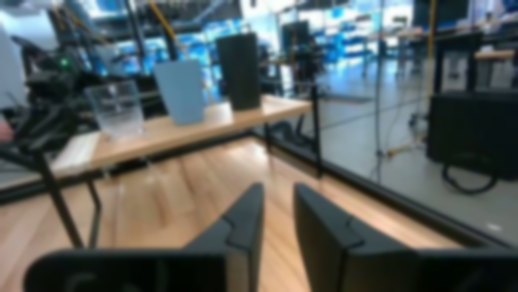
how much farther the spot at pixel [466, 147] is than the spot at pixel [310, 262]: 1727 mm.
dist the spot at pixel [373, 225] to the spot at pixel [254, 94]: 291 mm.
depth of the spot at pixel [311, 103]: 465 mm.
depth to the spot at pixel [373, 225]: 366 mm.
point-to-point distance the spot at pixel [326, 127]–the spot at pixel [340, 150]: 730 mm.
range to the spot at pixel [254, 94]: 485 mm.
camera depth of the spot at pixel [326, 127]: 3166 mm.
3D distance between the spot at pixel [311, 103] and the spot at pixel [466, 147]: 1920 mm.
